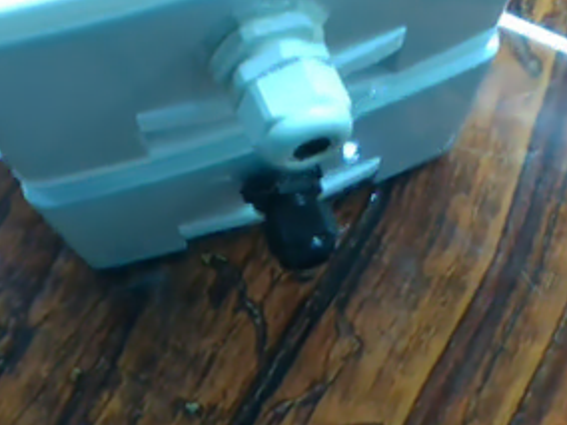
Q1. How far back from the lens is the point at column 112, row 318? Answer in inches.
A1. The camera is 14.6 in from the point at column 112, row 318.

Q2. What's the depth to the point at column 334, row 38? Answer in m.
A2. Around 0.251 m.

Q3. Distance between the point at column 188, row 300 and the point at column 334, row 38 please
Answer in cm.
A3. It's about 15.7 cm.

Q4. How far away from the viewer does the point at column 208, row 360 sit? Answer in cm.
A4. It's 36.5 cm away.

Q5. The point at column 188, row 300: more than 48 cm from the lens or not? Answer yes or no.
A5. No.

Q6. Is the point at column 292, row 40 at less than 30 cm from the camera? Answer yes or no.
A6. Yes.

